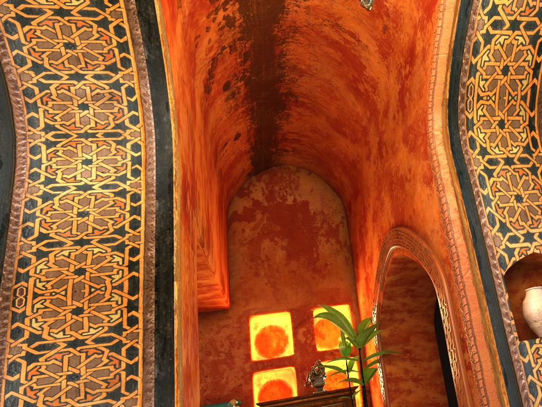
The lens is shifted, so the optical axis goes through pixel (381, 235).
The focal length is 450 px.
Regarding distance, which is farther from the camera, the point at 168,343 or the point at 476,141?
the point at 476,141

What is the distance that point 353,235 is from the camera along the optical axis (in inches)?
301

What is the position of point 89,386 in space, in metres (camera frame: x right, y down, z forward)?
(-1.70, 0.88, 2.66)

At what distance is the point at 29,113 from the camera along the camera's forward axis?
9.91ft

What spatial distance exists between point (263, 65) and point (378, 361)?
4212mm

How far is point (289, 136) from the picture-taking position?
733 cm

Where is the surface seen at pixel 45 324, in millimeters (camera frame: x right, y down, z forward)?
(-2006, 531, 2716)

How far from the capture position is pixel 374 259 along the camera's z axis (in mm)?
6331

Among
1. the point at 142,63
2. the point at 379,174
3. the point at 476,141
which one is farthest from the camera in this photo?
the point at 379,174

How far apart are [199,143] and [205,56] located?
0.90 metres

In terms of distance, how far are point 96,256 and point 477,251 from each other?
2654 millimetres

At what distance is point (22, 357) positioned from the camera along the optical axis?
2.63 meters

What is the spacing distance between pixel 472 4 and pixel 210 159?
351cm

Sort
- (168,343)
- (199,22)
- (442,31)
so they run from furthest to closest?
(199,22) → (442,31) → (168,343)

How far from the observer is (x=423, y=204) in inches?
170

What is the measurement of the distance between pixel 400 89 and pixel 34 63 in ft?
10.0

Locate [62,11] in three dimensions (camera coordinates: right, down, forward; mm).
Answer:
(-2027, -1413, 2848)

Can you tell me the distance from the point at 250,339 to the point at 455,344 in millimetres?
4369

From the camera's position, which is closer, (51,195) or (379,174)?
(51,195)

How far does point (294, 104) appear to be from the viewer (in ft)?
21.5

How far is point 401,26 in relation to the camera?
14.5 feet

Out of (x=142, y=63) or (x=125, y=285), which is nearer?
(x=125, y=285)

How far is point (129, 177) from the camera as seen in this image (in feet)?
10.2
